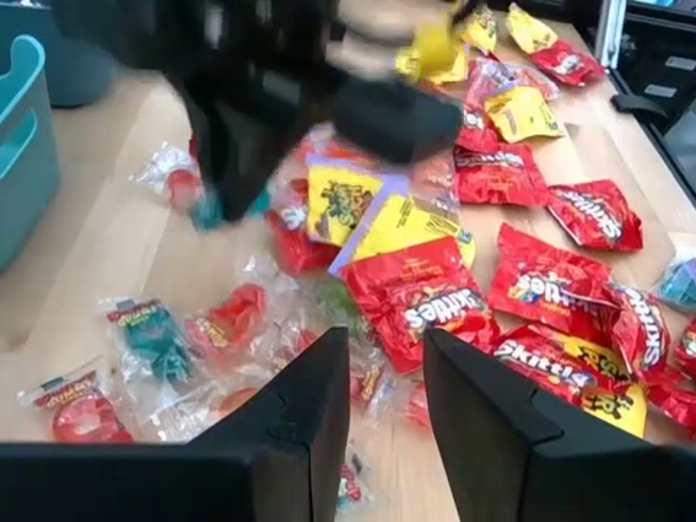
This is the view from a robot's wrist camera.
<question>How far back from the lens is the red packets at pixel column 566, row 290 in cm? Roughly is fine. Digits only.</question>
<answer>29</answer>
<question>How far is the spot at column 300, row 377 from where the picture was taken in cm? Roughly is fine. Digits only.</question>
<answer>8</answer>
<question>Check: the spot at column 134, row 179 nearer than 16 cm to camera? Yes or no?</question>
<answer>No.</answer>
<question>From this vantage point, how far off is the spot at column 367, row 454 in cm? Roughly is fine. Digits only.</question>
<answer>22</answer>
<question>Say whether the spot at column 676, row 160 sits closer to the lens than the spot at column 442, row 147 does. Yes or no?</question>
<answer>No.</answer>
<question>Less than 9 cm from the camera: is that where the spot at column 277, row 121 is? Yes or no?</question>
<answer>No.</answer>
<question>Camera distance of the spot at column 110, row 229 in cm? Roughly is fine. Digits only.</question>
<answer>29</answer>
